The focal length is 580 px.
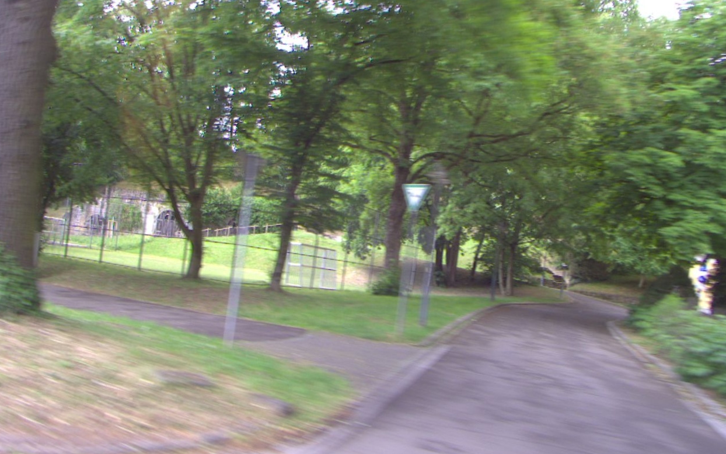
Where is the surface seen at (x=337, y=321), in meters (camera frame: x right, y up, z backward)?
(-0.58, -2.00, -12.55)

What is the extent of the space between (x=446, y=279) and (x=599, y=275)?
1489 centimetres

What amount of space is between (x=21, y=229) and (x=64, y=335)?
1242 mm

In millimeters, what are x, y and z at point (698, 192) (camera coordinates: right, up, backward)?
(11405, 1073, -20150)

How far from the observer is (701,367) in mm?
10213

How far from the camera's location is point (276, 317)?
13039 mm

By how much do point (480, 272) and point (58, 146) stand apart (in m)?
34.1

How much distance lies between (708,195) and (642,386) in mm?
12432

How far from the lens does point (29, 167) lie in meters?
6.34

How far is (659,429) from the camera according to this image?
6.89m

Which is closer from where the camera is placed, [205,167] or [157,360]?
[157,360]

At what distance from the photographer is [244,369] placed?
6811 mm

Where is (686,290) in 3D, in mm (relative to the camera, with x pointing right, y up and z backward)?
(12115, -2332, -21814)

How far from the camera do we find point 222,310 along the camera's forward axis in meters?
14.0

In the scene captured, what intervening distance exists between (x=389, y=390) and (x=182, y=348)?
2.64 meters

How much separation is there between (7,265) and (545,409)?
21.3 ft

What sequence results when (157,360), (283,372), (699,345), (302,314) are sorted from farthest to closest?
(302,314), (699,345), (283,372), (157,360)

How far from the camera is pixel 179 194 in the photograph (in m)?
21.1

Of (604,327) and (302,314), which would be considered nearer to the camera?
(302,314)

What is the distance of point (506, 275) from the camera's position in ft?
142

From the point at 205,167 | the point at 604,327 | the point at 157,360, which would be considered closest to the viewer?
the point at 157,360

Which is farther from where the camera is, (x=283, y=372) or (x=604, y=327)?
(x=604, y=327)

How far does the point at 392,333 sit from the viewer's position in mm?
11422
